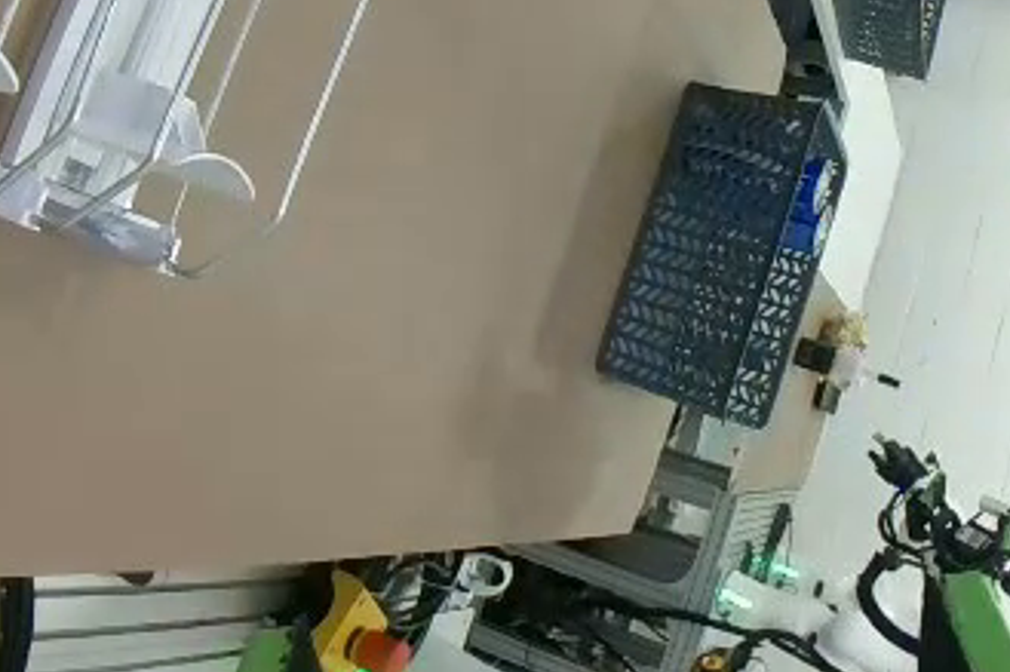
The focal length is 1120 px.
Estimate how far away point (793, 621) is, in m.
2.892
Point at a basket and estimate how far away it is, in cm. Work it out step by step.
Position in the image: (713, 293)
Endpoints: (678, 400), (778, 101)
Size in pixels = √((778 − 678)² + (400 − 101)²) = 315 px
Physical size ≈ 26.6 cm
Distance = focal length × physical size / size in pixels = 1120 × 26.6 / 315 = 94.6 cm
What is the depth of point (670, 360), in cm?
91.7
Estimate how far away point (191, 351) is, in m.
0.481
